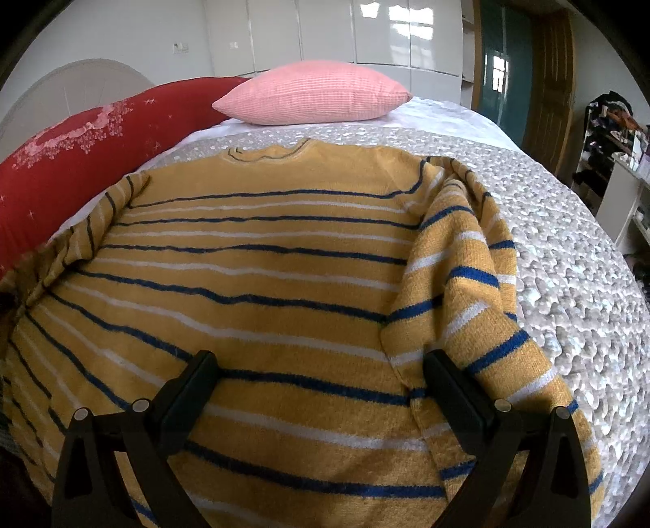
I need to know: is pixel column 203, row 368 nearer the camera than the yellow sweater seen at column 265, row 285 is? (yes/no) Yes.
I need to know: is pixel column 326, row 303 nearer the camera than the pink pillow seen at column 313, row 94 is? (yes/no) Yes.
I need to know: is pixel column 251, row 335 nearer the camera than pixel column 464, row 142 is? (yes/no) Yes.
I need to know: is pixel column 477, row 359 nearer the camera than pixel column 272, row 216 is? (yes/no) Yes.
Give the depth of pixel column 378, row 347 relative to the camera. 0.106 metres.
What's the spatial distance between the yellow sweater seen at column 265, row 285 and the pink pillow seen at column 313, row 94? 0.439 metres.
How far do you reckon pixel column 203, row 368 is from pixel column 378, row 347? 0.075 metres.
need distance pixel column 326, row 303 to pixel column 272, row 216 0.096 metres.
